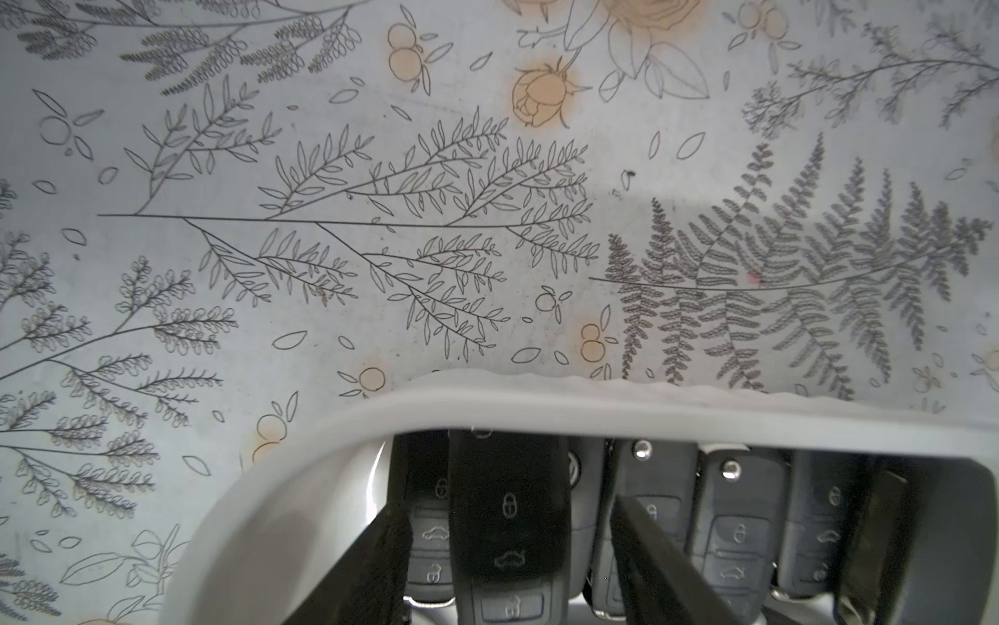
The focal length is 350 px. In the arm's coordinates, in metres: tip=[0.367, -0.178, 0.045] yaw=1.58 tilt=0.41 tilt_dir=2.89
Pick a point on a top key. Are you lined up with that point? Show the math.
Top key: at (508, 514)
Spot straight below the gripper: (505, 513)
Gap right in the picture: about 0.000 m
Gap up in the picture: about 0.003 m
Picture right, in the arm's axes = (cos(yaw), sin(yaw)) = (cos(1.58), sin(1.58)) = (-0.009, 1.000)
Picture up, in the arm's axes = (-sin(yaw), cos(yaw)) = (-1.000, -0.009)
Move = gap right * picture right + gap up * picture up = 0.000 * (-0.009, 1.000) + 0.003 * (-1.000, -0.009) = (-0.003, 0.000) m
Goal = tip + move = (0.367, -0.178) + (-0.003, 0.000) = (0.364, -0.178) m
Distance to move = sqrt((-0.003)^2 + 0.000^2) = 0.003 m
Lined up (within 0.02 m)? 0.003 < 0.02, so yes
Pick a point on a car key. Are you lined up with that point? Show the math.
Car key: at (508, 481)
Spot straight below the gripper: (505, 513)
Gap right in the picture: about 0.000 m
Gap up in the picture: about 0.010 m
Picture right, in the arm's axes = (cos(yaw), sin(yaw)) = (cos(1.58), sin(1.58)) = (-0.009, 1.000)
Picture up, in the arm's axes = (-sin(yaw), cos(yaw)) = (-1.000, -0.009)
Move = gap right * picture right + gap up * picture up = 0.000 * (-0.009, 1.000) + 0.010 * (-1.000, -0.009) = (-0.010, 0.000) m
Goal = tip + move = (0.367, -0.178) + (-0.010, 0.000) = (0.357, -0.178) m
Distance to move = sqrt((-0.010)^2 + 0.000^2) = 0.010 m
Lined up (within 0.02 m)? 0.010 < 0.02, so yes
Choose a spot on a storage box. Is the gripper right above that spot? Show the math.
Storage box: at (593, 414)
Spot straight below the gripper: (505, 513)
Gap right in the picture: about 0.011 m
Gap up in the picture: about 0.037 m
Picture right, in the arm's axes = (cos(yaw), sin(yaw)) = (cos(1.58), sin(1.58)) = (-0.009, 1.000)
Picture up, in the arm's axes = (-sin(yaw), cos(yaw)) = (-1.000, -0.009)
Move = gap right * picture right + gap up * picture up = 0.011 * (-0.009, 1.000) + 0.037 * (-1.000, -0.009) = (-0.037, 0.011) m
Goal = tip + move = (0.367, -0.178) + (-0.037, 0.011) = (0.330, -0.167) m
Distance to move = sqrt((-0.037)^2 + 0.011^2) = 0.039 m
Lined up (within 0.02 m)? 0.039 >= 0.02, so no
